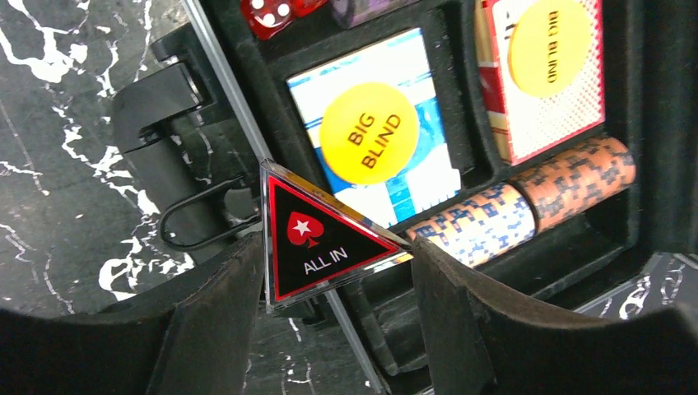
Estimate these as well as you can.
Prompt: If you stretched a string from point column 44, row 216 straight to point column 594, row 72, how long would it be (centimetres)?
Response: ~30.1cm

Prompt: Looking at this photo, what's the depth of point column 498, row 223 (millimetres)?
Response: Roughly 197mm from the viewpoint.

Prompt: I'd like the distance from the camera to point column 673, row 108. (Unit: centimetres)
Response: It's about 19.0cm away.

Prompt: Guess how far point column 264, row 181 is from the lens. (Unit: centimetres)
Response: That's 13.9cm.

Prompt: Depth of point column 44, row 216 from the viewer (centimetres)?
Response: Roughly 17.6cm from the viewpoint.

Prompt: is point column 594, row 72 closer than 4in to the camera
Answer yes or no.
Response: No

